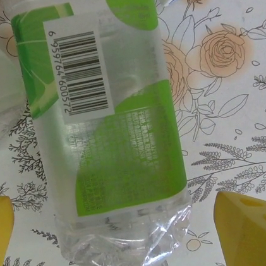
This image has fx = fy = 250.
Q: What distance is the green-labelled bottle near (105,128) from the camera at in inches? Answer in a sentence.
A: From the viewpoint of this photo, the green-labelled bottle near (105,128) is 3.2 in away.
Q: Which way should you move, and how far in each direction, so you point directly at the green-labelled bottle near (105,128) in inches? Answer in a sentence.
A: Before approaching the green-labelled bottle near (105,128), the arm must first move 0.1 in to the left and 1.3 in up.
